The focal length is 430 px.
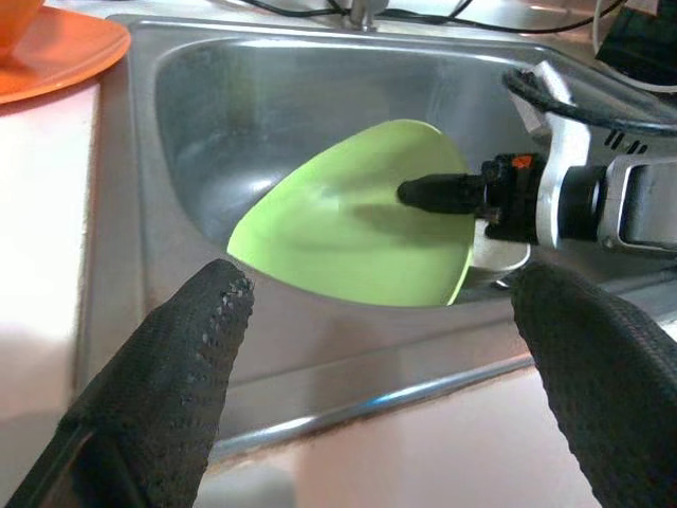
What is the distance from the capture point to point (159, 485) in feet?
0.20

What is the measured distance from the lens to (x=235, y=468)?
123mm

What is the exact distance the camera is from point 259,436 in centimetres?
12.8

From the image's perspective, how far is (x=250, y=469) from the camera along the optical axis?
0.12 metres

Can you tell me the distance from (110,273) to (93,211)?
0.04m

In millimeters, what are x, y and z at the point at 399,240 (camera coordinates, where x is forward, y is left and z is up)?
(341, -45, 15)

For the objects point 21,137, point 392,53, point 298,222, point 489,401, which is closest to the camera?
point 489,401

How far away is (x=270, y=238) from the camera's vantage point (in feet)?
1.23

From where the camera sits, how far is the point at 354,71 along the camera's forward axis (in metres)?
0.46

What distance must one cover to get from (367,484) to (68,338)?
0.356 ft

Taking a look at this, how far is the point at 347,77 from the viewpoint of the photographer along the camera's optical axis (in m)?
0.46

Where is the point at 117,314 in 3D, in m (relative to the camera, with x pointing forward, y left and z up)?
(0.149, 0.078, -0.019)

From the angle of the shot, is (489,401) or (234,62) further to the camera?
(234,62)

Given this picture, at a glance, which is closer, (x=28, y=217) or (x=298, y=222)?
(x=28, y=217)

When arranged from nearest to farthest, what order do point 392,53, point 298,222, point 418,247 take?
point 418,247 → point 298,222 → point 392,53

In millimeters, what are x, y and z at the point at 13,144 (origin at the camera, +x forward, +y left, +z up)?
(217, 169, 60)

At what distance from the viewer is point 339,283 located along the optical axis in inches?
13.63

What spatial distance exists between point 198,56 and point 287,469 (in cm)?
35.1

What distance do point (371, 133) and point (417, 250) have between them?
0.382 ft

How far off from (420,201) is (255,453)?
23.9 centimetres

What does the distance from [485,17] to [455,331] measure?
22.53 inches

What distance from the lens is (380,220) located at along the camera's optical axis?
360mm

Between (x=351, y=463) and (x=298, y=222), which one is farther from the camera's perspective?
(x=298, y=222)
